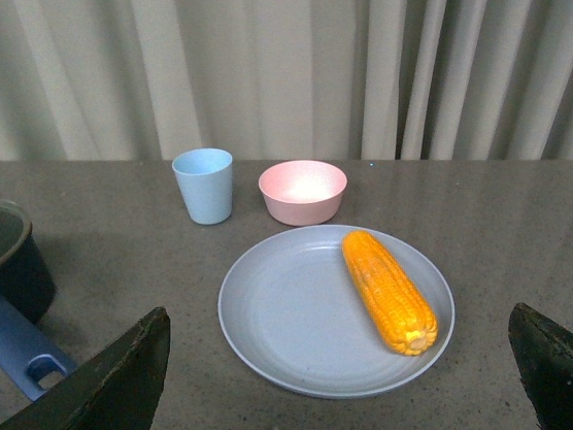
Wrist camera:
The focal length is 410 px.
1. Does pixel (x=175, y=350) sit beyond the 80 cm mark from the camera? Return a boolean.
false
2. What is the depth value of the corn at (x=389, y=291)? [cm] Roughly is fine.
37 cm
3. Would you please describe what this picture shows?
A toy-like corn cob lies on a pale plate on a dark tabletop, with a light blue cup and a pink bowl behind it, a dark pan-like object with a blue handle at the left, and a grey curtain in the background.
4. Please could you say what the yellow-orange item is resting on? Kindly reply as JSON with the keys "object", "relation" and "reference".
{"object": "yellow-orange corn cob", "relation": "on", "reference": "round plate"}
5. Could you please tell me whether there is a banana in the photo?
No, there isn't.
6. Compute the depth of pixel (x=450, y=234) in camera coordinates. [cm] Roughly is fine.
52 cm
